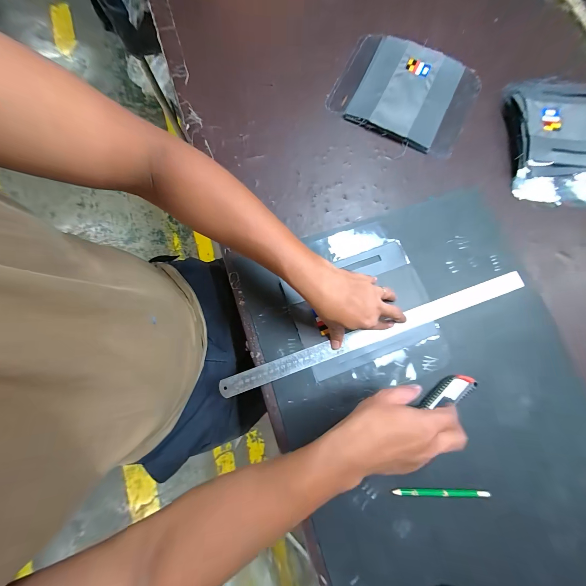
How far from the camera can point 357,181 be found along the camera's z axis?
46.5cm

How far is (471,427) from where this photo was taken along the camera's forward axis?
378 mm

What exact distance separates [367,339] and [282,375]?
14.9 centimetres

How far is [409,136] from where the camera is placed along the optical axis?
1.587ft

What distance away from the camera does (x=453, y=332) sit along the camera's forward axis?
1.347ft

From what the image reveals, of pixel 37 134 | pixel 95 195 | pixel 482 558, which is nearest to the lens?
pixel 37 134

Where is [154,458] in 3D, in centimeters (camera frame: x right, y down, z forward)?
(-23.5, 28.1, 42.2)

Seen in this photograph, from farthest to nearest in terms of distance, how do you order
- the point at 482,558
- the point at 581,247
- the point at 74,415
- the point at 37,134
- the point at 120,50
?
the point at 120,50, the point at 581,247, the point at 482,558, the point at 74,415, the point at 37,134

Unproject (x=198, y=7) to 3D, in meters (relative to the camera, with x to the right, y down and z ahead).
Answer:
(-0.291, -0.876, 0.762)

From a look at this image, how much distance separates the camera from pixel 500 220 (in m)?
0.459

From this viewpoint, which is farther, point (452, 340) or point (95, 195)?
point (95, 195)

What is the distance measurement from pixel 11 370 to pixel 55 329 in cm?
3.7

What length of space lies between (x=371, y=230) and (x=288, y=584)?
1.321m

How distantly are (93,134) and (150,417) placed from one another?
309 millimetres

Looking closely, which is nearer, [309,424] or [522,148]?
[309,424]

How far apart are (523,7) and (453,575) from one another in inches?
42.99

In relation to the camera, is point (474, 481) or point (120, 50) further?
point (120, 50)

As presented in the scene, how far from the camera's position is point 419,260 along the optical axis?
439mm

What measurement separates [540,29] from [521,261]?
566 mm

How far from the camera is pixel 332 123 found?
49.7cm

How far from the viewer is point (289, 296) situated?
416mm

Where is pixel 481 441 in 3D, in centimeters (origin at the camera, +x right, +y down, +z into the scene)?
(28.3, 22.3, 37.4)

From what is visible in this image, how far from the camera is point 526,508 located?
0.354 m
